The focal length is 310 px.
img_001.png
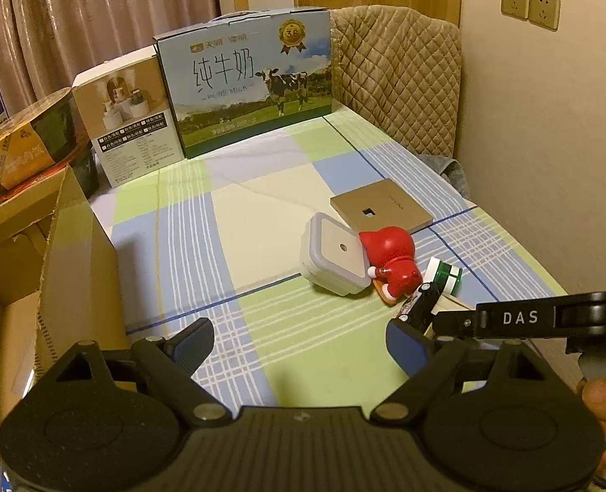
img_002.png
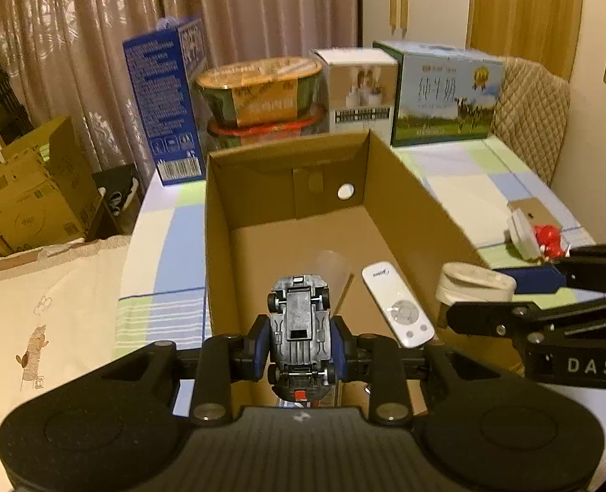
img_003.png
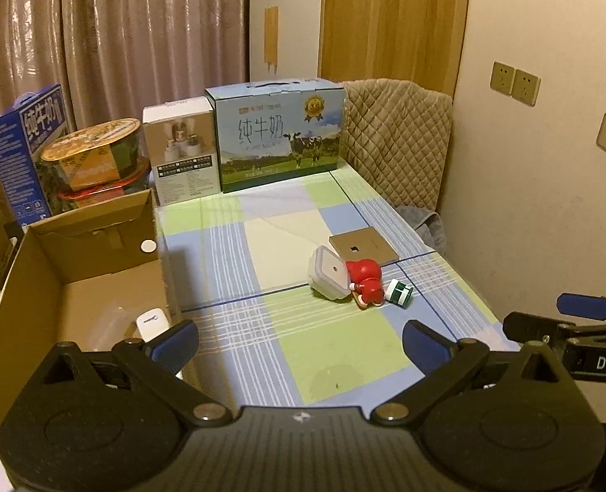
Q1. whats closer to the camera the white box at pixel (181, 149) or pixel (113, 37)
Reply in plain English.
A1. The white box at pixel (181, 149) is the nearer one.

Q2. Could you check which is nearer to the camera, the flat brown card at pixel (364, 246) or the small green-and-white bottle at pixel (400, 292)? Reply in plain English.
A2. The closer one is the small green-and-white bottle.

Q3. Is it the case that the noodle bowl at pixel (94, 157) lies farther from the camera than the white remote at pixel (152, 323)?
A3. Yes.

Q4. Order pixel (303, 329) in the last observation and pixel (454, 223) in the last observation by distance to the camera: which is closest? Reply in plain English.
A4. Pixel (303, 329) in the last observation is the nearer one.

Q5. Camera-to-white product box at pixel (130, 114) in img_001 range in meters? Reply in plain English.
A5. Depth: 0.371 m.

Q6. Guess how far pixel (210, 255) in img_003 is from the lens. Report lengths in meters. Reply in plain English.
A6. Approximately 0.491 m.

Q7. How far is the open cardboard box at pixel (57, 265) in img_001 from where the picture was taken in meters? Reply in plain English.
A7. 0.164 m from the camera.

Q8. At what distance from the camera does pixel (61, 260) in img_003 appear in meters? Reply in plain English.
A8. Estimated at 0.383 m.

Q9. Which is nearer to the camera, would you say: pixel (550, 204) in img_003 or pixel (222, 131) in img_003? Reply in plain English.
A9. Going with pixel (222, 131) in img_003.

